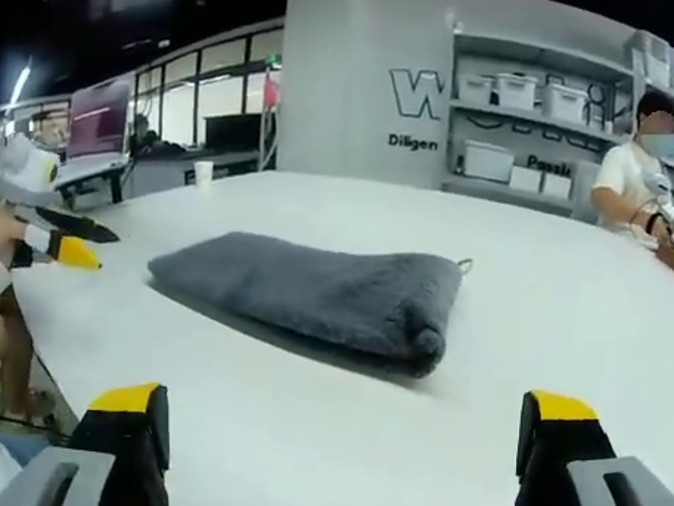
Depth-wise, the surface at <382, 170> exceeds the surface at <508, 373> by 2662 mm.
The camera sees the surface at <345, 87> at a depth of 2650 mm.
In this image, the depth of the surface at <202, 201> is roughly 804 mm.
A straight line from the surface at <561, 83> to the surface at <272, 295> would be 3047 mm long.
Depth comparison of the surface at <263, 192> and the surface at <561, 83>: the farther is the surface at <561, 83>.
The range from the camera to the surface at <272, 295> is 300 mm.
